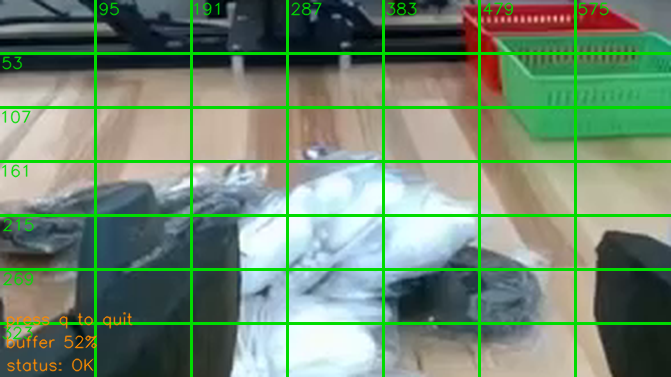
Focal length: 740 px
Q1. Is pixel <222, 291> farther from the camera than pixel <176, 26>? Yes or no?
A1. No

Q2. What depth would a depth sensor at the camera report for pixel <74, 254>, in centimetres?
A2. About 42.0cm.

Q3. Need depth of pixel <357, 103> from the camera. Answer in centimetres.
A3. It's 66.2cm away.

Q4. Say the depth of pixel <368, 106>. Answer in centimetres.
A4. I'd say 65.7cm.

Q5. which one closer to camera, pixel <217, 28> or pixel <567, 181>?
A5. It's pixel <567, 181>.

